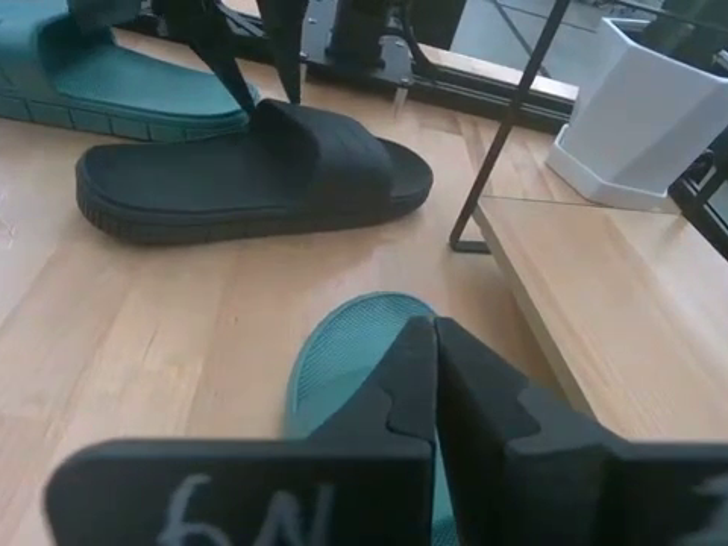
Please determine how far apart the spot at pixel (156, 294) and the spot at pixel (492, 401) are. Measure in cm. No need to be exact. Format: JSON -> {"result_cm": 24}
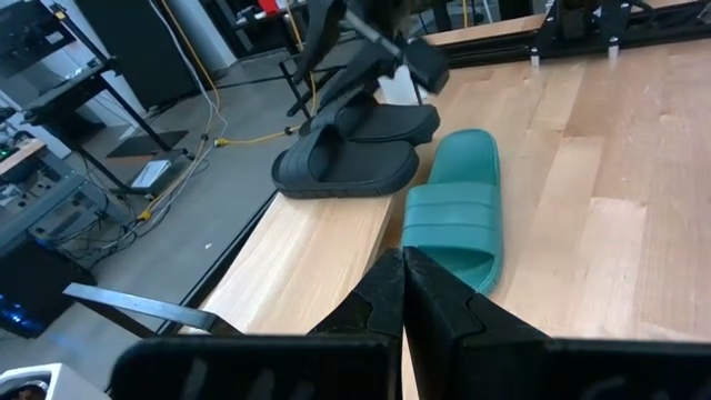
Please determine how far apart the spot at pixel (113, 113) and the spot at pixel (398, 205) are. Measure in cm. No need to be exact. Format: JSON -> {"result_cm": 513}
